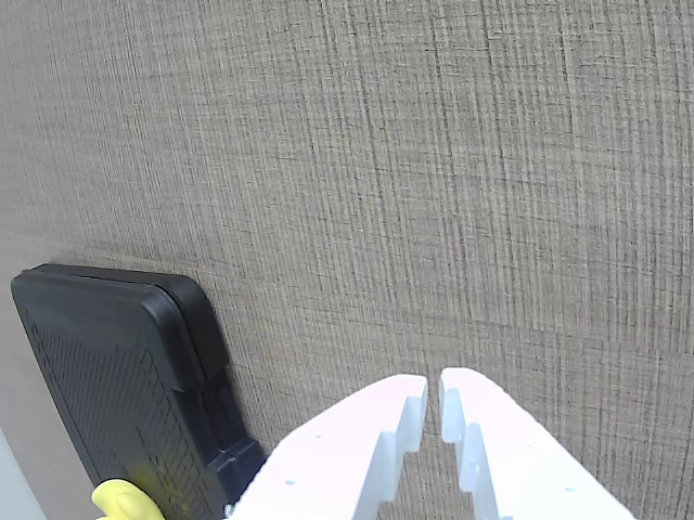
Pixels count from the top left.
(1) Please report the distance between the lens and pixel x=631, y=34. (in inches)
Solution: 3.4 in
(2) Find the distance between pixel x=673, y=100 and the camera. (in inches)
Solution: 3.4 in
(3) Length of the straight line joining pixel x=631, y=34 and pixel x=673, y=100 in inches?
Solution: 0.5 in
